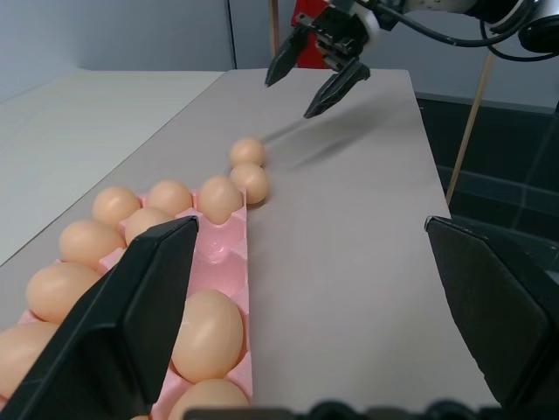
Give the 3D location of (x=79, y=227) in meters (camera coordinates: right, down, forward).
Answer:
(-0.140, 0.011, 0.236)

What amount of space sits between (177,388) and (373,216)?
21.6 centimetres

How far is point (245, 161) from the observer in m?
0.381

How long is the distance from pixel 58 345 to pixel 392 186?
334mm

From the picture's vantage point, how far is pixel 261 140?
456mm

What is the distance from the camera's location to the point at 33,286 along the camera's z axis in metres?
0.198

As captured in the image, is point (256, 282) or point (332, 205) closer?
point (256, 282)

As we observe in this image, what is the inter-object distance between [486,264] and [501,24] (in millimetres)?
393

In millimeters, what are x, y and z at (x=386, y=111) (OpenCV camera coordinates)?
(156, -147, 503)

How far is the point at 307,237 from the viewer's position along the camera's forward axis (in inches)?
11.77

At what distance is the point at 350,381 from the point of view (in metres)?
0.194

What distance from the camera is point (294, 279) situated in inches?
10.27

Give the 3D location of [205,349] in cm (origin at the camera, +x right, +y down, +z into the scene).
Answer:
(-3.7, 6.8, 16.9)

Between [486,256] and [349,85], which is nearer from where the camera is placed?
[486,256]

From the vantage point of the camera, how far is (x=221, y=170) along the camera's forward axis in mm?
402

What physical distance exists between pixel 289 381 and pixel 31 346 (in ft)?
0.467

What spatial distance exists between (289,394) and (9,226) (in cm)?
33.8

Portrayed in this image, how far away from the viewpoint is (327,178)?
37.3 centimetres

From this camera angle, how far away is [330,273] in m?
0.263

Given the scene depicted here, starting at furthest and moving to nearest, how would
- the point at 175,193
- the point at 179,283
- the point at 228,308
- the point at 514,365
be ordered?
the point at 175,193
the point at 228,308
the point at 179,283
the point at 514,365

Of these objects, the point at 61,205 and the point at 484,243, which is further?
the point at 61,205

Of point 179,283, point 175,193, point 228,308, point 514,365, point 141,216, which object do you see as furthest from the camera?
point 175,193

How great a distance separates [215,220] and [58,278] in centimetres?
13.1
